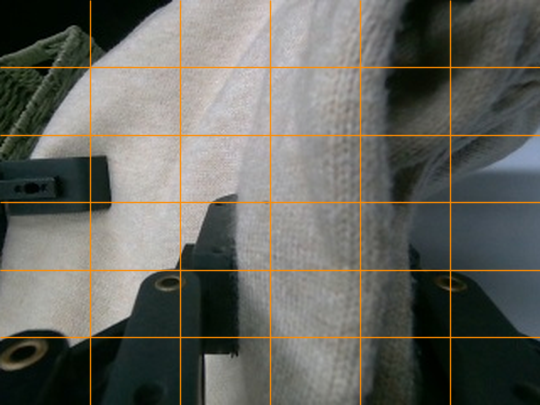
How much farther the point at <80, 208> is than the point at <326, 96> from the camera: 9.8 centimeters.
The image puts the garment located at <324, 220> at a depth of 5.7 centimeters.
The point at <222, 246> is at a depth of 7.9 centimeters.
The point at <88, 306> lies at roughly 16.2 centimeters from the camera.
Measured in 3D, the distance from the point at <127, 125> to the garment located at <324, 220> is 12.9 centimeters.
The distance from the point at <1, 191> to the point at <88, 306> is 6.1 centimeters.
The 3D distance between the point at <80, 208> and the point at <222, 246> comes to 10.3 centimeters.
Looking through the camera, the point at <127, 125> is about 15.8 centimeters away.
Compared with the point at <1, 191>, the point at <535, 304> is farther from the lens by 2.4 centimeters.
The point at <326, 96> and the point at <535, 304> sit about 17.0 centimeters from each other.
